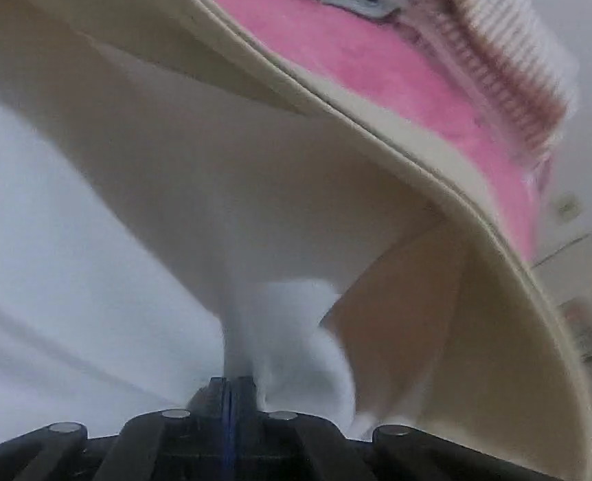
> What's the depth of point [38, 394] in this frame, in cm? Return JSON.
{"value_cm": 10.3}
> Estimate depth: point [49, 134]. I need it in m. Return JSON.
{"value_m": 0.128}
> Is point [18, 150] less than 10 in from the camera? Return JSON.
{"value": true}
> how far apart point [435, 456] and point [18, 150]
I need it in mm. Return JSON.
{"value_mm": 125}
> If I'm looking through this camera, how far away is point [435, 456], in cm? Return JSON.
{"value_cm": 8.0}
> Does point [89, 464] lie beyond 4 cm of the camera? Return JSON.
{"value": true}
